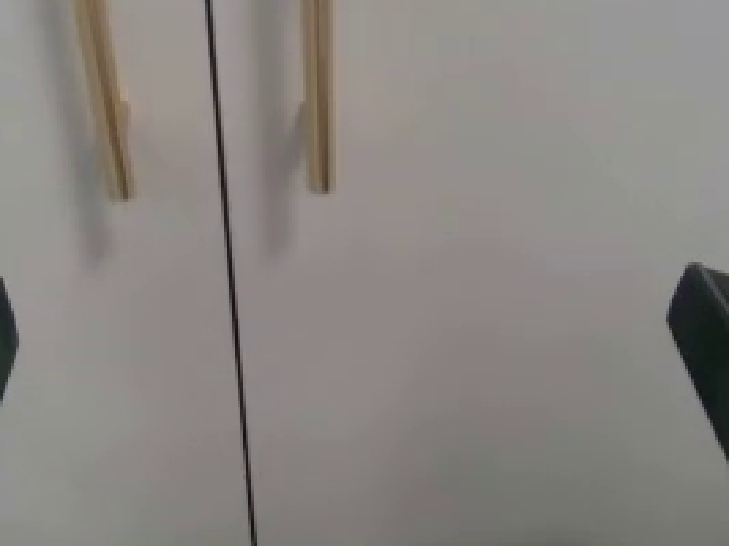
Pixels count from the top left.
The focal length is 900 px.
less depth (the point at x=296, y=476 vs the point at x=151, y=323) = The point at x=151, y=323.
the point at x=337, y=23 camera depth = 346mm.
closer one (the point at x=667, y=465, the point at x=566, y=6) = The point at x=566, y=6.
